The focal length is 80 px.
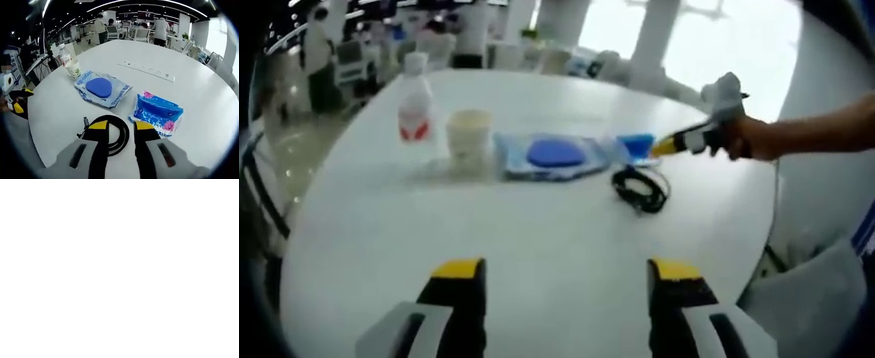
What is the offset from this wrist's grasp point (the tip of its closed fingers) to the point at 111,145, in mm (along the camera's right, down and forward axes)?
(-32, 72, 13)

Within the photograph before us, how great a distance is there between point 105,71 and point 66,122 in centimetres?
27.1

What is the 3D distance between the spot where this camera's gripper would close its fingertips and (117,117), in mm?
71

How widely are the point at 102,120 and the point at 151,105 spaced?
130 mm

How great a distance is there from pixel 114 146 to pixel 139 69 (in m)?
0.32

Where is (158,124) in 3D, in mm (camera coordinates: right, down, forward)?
(95, 92, 170)

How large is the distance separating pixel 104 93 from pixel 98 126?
0.537 feet

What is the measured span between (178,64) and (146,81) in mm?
326

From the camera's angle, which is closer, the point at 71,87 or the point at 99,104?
the point at 99,104

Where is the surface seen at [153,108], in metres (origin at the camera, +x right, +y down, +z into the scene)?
(0.082, 0.050, 0.179)

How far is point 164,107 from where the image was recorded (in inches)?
6.47

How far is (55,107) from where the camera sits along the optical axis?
22.0cm

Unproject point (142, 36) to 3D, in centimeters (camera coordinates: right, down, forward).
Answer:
(57.8, -137.3, 170.3)

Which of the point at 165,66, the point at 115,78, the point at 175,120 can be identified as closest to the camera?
the point at 175,120

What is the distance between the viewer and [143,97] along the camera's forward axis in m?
0.19

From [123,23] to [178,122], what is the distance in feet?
12.33

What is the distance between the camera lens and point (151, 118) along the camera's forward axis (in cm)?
18.0

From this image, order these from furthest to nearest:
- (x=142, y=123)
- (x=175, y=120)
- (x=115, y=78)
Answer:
(x=115, y=78)
(x=175, y=120)
(x=142, y=123)

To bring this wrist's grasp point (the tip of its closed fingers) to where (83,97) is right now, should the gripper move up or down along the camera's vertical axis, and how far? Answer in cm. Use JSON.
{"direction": "up", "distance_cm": 2.4}

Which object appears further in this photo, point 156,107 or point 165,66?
point 165,66

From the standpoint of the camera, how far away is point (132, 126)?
180 mm

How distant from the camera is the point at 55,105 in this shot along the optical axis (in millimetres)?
226

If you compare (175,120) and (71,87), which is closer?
(175,120)

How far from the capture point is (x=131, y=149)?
0.447 feet

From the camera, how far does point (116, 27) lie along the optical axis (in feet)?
6.73

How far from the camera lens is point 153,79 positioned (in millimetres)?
297

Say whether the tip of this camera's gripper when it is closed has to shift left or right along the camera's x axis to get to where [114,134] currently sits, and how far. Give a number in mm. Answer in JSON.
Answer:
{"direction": "left", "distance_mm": 27}
